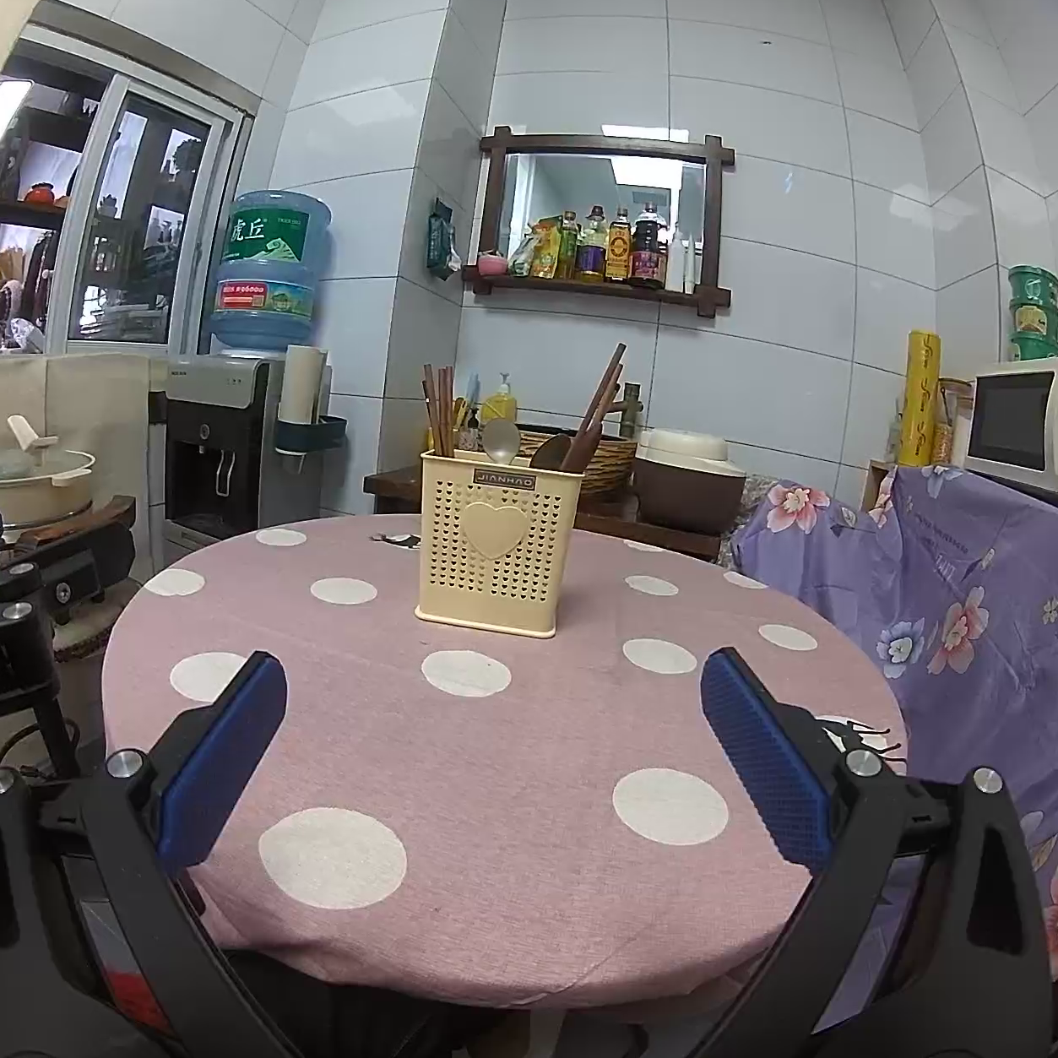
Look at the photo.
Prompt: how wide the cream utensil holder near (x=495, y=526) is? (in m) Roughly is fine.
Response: 0.13

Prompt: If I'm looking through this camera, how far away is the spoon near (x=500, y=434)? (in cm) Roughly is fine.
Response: 48

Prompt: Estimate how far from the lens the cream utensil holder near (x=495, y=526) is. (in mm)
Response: 456

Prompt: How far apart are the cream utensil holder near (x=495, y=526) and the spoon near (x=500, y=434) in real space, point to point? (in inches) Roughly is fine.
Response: 3

